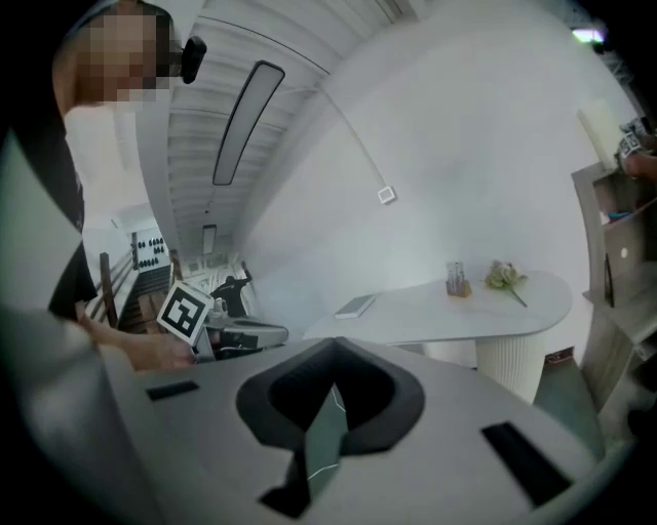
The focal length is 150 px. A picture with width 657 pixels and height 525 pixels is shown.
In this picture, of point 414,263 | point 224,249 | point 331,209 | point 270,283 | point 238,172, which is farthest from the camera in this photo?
point 224,249

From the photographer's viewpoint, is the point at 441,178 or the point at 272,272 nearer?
the point at 441,178

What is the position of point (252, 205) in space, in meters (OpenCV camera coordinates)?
(-1.228, -0.864, 2.193)

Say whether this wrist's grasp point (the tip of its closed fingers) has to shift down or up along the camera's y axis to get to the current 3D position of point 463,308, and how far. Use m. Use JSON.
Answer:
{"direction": "down", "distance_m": 0.115}

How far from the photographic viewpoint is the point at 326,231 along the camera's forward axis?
1.277m

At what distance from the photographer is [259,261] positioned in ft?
7.885

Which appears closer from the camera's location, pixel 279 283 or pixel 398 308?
pixel 398 308

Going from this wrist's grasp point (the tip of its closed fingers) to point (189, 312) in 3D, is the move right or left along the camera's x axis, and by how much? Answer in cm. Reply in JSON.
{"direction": "left", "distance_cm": 17.8}

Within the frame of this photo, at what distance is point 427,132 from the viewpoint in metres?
0.622

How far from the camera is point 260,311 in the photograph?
297.6 centimetres

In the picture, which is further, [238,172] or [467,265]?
[238,172]

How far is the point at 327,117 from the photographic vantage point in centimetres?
99.4

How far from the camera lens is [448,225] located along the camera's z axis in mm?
693

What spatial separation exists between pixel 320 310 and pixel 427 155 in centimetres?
155.7

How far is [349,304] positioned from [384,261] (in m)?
0.365

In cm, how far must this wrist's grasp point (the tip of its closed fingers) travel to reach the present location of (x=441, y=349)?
40.9

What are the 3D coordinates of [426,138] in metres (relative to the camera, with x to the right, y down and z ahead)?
(0.530, -0.674, 0.639)

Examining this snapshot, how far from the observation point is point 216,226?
6.873ft

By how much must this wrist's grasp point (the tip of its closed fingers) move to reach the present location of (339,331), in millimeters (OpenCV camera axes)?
(49, 288, 593)

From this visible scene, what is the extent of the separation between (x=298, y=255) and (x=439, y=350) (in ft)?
4.830

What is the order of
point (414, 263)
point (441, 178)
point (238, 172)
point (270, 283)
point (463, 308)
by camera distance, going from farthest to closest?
1. point (270, 283)
2. point (238, 172)
3. point (414, 263)
4. point (441, 178)
5. point (463, 308)

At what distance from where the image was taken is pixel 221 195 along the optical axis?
192.4 centimetres

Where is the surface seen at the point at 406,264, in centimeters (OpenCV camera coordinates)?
(46.6, 2.1, 89.9)

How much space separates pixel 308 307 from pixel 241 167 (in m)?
1.928

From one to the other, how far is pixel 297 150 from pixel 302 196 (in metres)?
0.481

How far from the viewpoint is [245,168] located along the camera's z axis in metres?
1.682

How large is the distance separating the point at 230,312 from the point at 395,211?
297.2cm
